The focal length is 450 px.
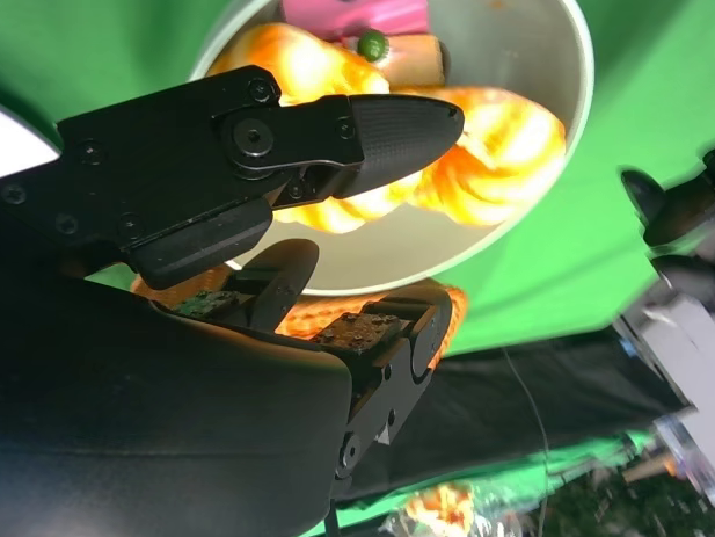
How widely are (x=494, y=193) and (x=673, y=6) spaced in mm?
189

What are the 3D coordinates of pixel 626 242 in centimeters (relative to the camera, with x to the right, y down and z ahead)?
(30.5, -2.9, 50.7)

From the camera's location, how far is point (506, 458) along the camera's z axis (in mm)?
914

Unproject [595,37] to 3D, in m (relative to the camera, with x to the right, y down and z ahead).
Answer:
(0.157, -0.153, 0.294)

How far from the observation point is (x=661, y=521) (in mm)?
3603

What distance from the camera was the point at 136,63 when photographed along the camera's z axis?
0.23 m

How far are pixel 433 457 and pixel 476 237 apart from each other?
723mm

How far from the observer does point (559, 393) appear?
1007 millimetres

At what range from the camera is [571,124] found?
24.3 cm

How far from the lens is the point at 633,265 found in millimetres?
555

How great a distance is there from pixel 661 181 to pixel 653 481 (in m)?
4.33

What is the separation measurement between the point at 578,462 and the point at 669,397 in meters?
0.26

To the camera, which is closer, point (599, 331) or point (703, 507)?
point (599, 331)

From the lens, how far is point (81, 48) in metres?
0.22

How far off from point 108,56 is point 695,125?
1.467ft

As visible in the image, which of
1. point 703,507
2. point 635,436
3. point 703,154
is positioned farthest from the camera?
point 703,507

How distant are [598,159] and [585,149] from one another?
0.94 inches

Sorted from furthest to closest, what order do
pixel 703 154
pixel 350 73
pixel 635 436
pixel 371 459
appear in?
1. pixel 635 436
2. pixel 371 459
3. pixel 703 154
4. pixel 350 73

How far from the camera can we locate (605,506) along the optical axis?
370.1 centimetres

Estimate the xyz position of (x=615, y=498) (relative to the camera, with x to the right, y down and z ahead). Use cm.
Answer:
(214.5, 190.7, 371.7)

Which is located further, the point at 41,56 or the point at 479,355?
the point at 479,355

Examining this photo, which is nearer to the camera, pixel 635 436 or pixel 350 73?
pixel 350 73

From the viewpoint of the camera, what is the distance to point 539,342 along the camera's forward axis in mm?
1085
